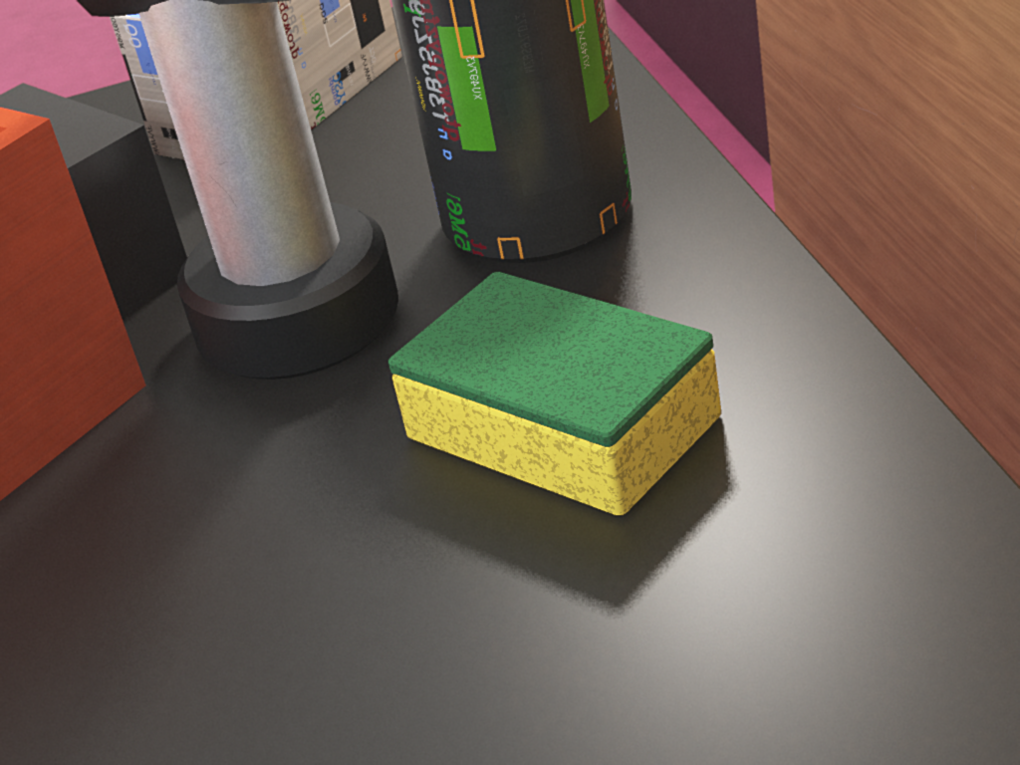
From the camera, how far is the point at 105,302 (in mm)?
659

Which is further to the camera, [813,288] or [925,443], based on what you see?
[813,288]

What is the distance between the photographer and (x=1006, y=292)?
0.811 m

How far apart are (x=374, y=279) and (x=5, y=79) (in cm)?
213.4

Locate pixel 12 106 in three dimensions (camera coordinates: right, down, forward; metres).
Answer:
(-0.216, -0.120, 0.748)

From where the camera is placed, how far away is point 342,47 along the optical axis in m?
0.852

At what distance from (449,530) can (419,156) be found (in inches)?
10.64

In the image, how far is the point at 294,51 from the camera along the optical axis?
82.2cm

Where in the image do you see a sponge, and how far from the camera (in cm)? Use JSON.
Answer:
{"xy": [559, 389], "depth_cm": 57.7}

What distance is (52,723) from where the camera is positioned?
0.541m

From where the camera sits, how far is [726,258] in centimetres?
69.1

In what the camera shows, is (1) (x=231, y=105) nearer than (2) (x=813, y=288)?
Yes

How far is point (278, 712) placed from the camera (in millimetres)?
528

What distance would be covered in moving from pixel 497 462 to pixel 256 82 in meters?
0.163

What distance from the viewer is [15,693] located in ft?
1.820

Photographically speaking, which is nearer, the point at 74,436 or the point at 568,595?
the point at 568,595

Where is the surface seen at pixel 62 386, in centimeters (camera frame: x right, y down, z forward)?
(-16.9, 0.2, 65.2)

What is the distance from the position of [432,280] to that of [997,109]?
0.265 metres
